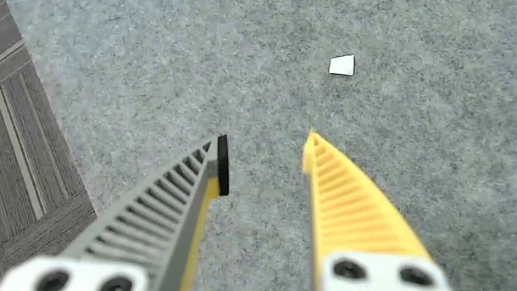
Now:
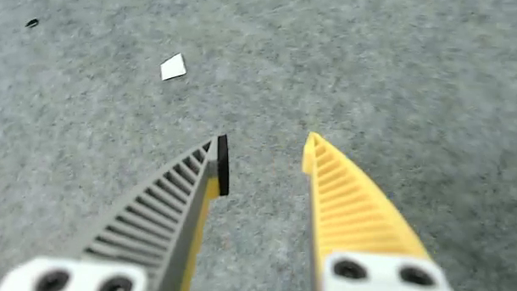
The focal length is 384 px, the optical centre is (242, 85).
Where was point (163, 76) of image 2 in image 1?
[330, 70]
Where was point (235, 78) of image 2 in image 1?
[399, 98]
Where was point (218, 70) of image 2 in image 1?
[385, 84]
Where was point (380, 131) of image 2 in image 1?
out of view
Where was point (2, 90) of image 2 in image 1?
[180, 25]
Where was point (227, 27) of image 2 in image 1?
[408, 49]
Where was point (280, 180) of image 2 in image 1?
[413, 209]
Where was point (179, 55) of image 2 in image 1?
[351, 56]
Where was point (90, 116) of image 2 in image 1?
[249, 78]
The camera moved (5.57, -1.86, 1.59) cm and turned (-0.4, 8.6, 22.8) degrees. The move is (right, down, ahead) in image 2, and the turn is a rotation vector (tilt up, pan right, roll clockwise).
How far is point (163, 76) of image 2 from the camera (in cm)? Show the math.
In image 1: (330, 70)
Lens distortion: small
Without the rotation = (330, 70) rotated by (0.4, -8.6, -22.8) degrees = (260, 47)
Shift in x = 260 - 163 = 97 px
Pixels from centre = 260 - 242 = 18 px
Depth = (focal length * move right - pixels from centre * move ahead) / shift = (384 * 5.57 - 18 * 1.59) / 97 = (2138.88 - 28.62) / 97 = 2110.26 / 97 = 21.8 cm
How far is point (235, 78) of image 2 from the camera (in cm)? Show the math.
In image 1: (399, 98)
Lens distortion: small
Without the rotation = (399, 98) rotated by (0.4, -8.6, -22.8) degrees = (329, 47)
Shift in x = 329 - 235 = 94 px
Pixels from centre = 329 - 242 = 87 px
Depth = (focal length * move right - pixels from centre * move ahead) / shift = (384 * 5.57 - 87 * 1.59) / 94 = (2138.88 - 138.33) / 94 = 2000.55 / 94 = 21.3 cm
